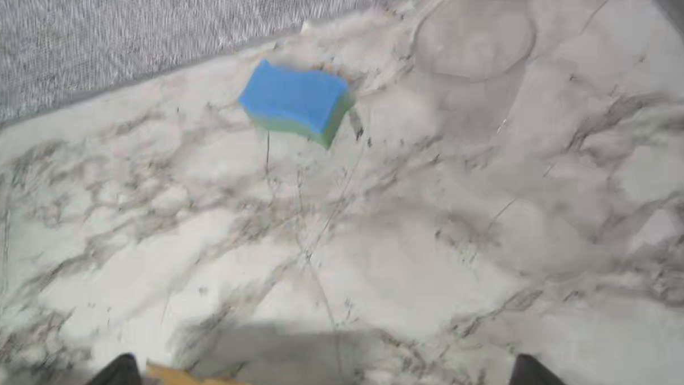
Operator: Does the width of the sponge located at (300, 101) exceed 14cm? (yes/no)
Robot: no
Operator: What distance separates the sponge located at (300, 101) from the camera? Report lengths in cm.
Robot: 37cm
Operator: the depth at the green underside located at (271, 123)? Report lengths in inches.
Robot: 15in
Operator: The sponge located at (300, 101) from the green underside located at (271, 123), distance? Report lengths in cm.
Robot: 4cm
